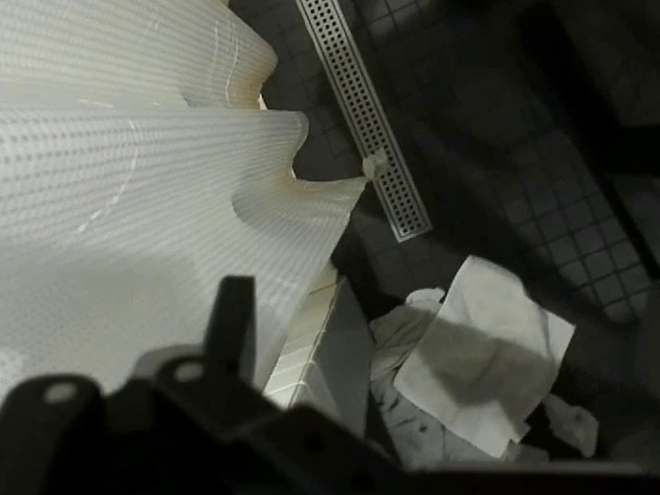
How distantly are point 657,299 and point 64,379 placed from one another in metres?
0.120

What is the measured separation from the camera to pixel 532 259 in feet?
4.694

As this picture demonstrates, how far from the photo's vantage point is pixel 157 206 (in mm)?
620

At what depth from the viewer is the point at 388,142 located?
4.744ft

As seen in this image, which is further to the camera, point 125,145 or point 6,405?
point 125,145

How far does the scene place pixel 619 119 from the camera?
138.5 centimetres

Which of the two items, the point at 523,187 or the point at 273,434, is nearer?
the point at 273,434

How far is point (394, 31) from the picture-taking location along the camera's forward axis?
1.417 metres

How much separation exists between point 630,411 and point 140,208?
26.46 inches

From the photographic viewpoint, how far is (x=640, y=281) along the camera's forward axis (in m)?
1.404

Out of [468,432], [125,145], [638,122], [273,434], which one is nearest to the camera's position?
[273,434]

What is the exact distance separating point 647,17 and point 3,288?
1313 mm

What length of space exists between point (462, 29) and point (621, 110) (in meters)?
0.341

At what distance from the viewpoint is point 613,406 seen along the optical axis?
3.020 ft

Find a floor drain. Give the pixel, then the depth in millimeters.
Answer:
(330, 37), 1432 millimeters

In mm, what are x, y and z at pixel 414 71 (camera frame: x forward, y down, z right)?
(1422, -348, 167)

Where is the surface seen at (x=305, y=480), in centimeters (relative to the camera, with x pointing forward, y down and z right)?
(8.4, 2.7, -0.3)

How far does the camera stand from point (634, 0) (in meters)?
1.361
